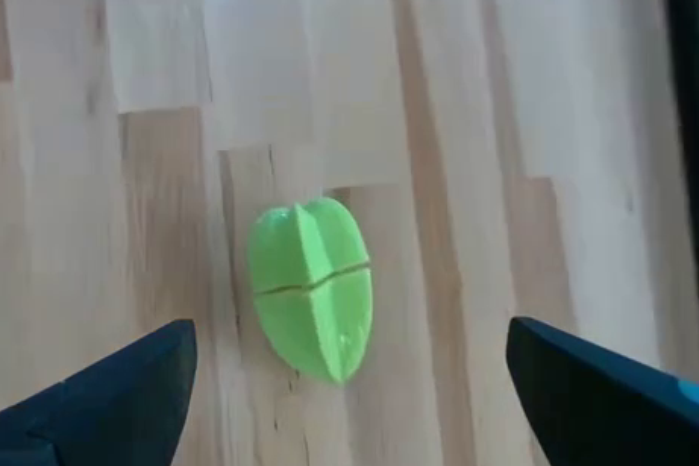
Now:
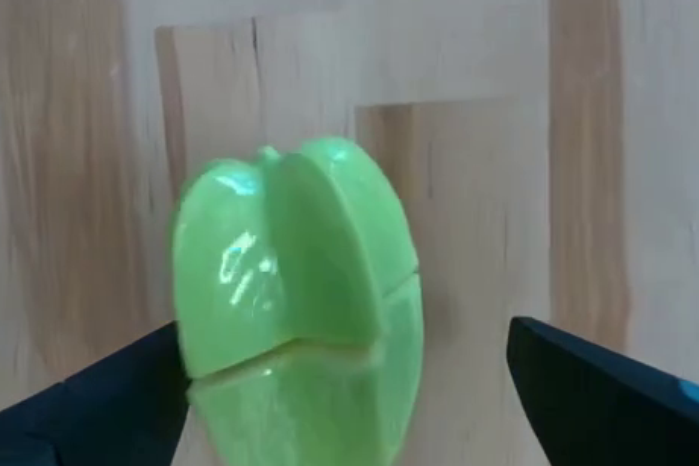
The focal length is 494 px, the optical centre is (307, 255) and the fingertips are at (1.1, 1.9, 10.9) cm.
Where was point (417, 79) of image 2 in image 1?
[351, 175]
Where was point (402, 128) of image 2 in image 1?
[345, 198]
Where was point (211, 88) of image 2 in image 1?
[248, 180]
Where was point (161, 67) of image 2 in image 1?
[221, 170]
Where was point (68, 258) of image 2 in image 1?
[164, 273]
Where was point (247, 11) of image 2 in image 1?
[267, 141]
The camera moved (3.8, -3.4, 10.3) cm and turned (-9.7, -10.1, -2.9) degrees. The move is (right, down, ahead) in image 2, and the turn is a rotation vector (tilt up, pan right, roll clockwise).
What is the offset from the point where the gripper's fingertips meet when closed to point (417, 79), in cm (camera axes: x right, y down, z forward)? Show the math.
In image 1: (351, 175)
Lens distortion: small
Without the rotation = (351, 175) rotated by (9.7, 10.1, 2.9) degrees = (452, 86)
Disparity in x = 452 − 417 = 35 px
Pixels from centre = 452 − 307 = 145 px
Depth = (focal length × move right − pixels from centre × move ahead) ÷ disparity = (494 × 3.8 − 145 × 10.3) ÷ 35 = (1877.2 − 1493.5) ÷ 35 = 383.7 ÷ 35 = 11.0 cm
Right of the camera = (x − centre x) × depth ÷ focal length = (417 − 307) × 11.0 ÷ 494 = 2.4 cm
Down from the camera = (y − centre y) × depth ÷ focal length = (79 − 255) × 11.0 ÷ 494 = -3.9 cm
From the fingertips = (right, down, depth) − fingertips = (2.4, -3.9, 11.0) − (1.1, 1.9, 10.9) = (1.3, -5.8, 0.1) cm
Between the fingers? no
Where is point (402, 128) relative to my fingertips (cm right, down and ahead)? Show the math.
In image 1: (345, 198)
Lens distortion: small
Without the rotation = (345, 198) rotated by (9.7, 10.1, 2.9) degrees = (443, 112)
Disparity in x = 443 − 402 = 41 px
Pixels from centre = 443 − 307 = 136 px
Depth = (focal length × move right − pixels from centre × move ahead) ÷ disparity = (494 × 3.8 − 136 × 10.3) ÷ 41 = (1877.2 − 1400.8) ÷ 41 = 476.4 ÷ 41 = 11.6 cm
Right of the camera = (x − centre x) × depth ÷ focal length = (402 − 307) × 11.6 ÷ 494 = 2.2 cm
Down from the camera = (y − centre y) × depth ÷ focal length = (128 − 255) × 11.6 ÷ 494 = -3.0 cm
From the fingertips = (right, down, depth) − fingertips = (2.2, -3.0, 11.6) − (1.1, 1.9, 10.9) = (1.1, -4.9, 0.7) cm
Between the fingers? no
